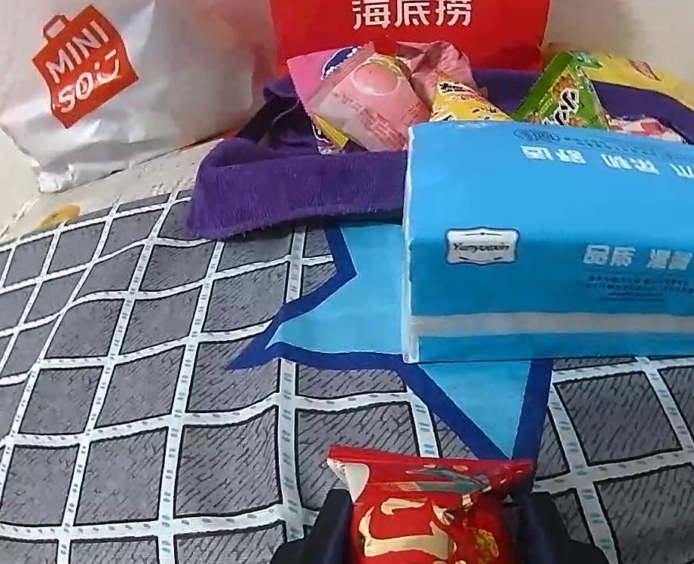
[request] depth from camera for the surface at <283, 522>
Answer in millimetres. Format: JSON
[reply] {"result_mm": 114}
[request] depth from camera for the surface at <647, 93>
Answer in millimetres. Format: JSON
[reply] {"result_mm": 327}
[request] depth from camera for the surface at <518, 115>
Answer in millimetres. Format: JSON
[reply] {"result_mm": 286}
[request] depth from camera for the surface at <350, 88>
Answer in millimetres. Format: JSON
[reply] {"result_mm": 228}
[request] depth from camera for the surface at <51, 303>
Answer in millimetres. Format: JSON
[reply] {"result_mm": 223}
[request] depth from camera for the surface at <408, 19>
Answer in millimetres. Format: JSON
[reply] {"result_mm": 342}
